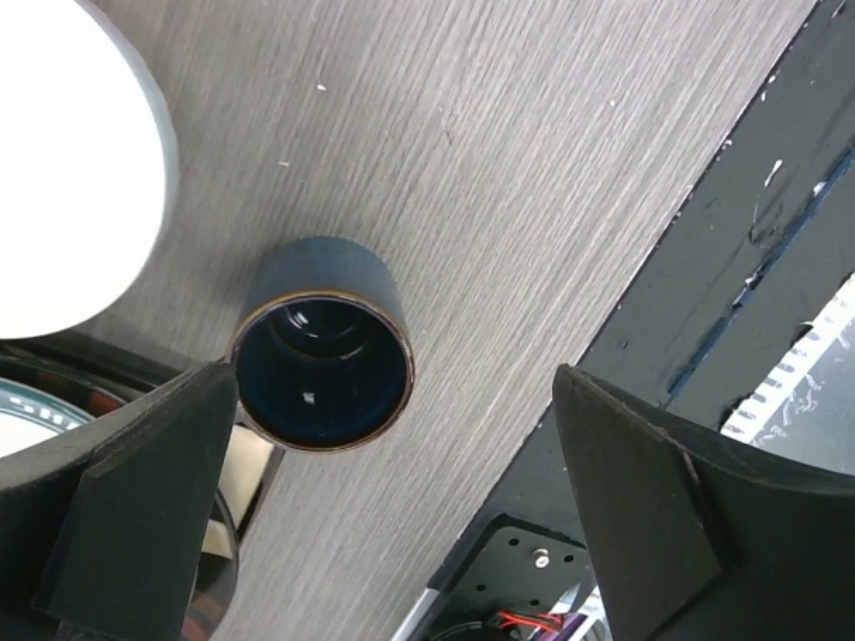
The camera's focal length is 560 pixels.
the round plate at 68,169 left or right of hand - Left.
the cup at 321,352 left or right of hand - Left.
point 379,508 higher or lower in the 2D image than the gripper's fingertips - Lower.
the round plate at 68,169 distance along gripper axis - 2.2 inches.
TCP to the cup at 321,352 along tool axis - 2.5 inches.
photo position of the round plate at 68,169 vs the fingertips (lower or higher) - Higher.
